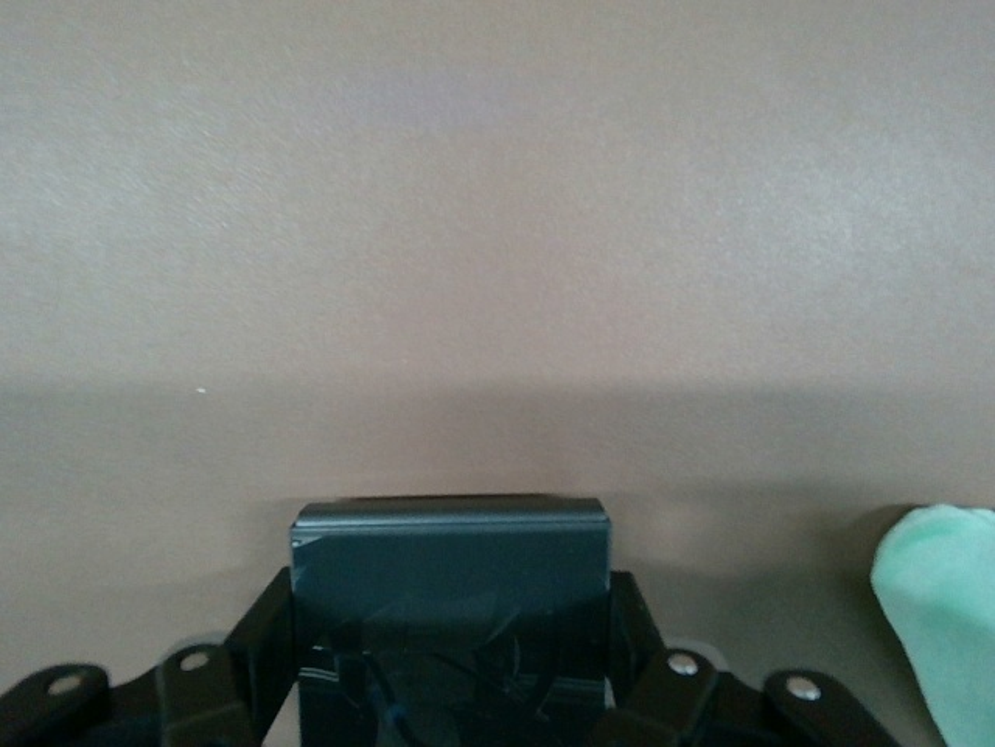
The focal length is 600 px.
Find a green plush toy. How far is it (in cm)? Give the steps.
Location: (935, 564)
Edges: (933, 506), (933, 718)
Size in the image = 718 - 506 = 212 px
Real size ≈ 5.3 cm
Depth = focal length · real size / size in the image = 600 · 5.3 / 212 = 15.0 cm
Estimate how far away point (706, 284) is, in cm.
15.9
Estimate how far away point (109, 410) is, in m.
0.152
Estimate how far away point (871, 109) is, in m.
0.157
